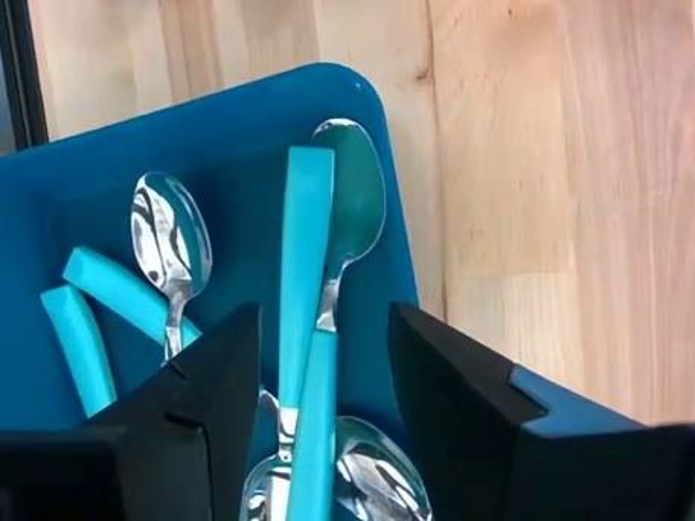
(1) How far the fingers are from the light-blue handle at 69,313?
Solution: Right now, the light-blue handle at 69,313 is 0.170 m from the gripper tips.
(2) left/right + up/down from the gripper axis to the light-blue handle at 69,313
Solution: To line the gripper up with the light-blue handle at 69,313 in its own frame, it should move 0.114 m left and 0.057 m down.
